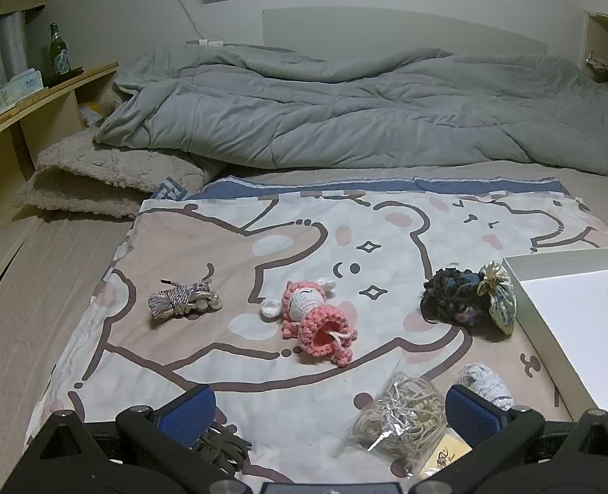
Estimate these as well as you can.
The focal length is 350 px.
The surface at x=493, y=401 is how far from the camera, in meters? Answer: 0.272 meters from the camera.
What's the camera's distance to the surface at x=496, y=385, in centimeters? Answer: 28.3 centimeters.
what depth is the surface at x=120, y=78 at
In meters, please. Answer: 0.733 meters, roughly.
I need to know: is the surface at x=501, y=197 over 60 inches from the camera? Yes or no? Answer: No.
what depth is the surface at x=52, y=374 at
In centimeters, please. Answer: I'd say 35.0 centimeters.
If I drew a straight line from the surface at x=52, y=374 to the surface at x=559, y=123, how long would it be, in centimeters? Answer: The distance is about 138.5 centimeters.
